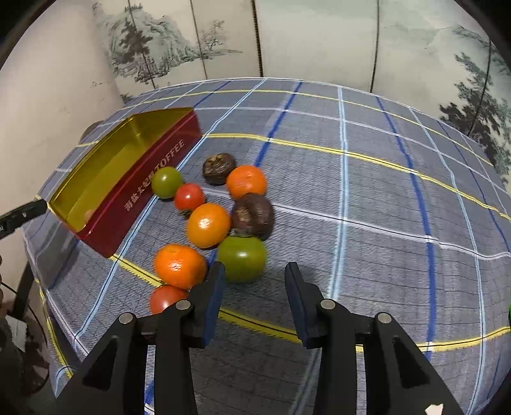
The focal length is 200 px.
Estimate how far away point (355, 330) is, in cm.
6.2
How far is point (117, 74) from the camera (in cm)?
103.9
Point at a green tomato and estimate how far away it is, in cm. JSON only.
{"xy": [242, 259], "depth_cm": 12.5}
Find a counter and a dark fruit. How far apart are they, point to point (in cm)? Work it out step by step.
Counter: pixel (367, 198), depth ≈ 18.4 cm
Dark fruit: pixel (252, 215), depth ≈ 15.5 cm
Offset in the image plane ≈ 12.4 cm
Depth offset = 18.4 - 15.5 = 2.9 cm
Straight-line distance = √(offset in the image plane² + depth offset²) = √(12.4² + 2.9²) = 12.7 cm
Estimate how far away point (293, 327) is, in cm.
12.4
